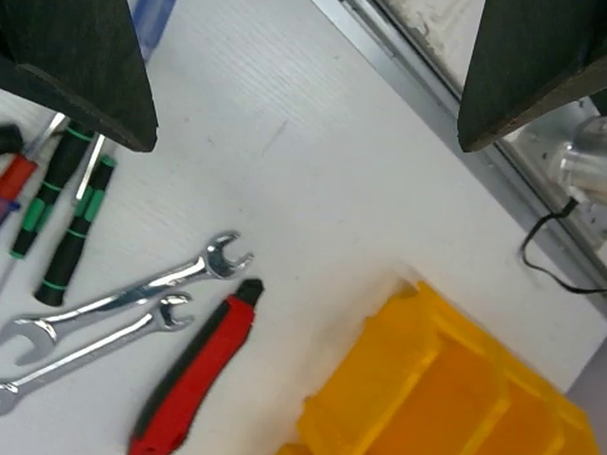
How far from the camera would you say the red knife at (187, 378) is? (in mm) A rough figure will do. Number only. 363
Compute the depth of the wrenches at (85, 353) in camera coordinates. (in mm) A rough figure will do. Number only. 343
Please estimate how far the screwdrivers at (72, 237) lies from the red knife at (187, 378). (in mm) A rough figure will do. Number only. 131
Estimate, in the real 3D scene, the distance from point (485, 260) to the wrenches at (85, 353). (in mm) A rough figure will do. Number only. 361
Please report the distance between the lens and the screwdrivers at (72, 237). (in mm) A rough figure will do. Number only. 305
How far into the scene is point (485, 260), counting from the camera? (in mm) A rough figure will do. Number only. 489
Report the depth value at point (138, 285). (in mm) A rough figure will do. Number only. 345
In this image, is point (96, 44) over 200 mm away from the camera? No
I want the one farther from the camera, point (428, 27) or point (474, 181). point (474, 181)
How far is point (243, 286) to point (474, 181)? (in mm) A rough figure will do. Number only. 227
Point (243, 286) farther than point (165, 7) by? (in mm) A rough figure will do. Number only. 93
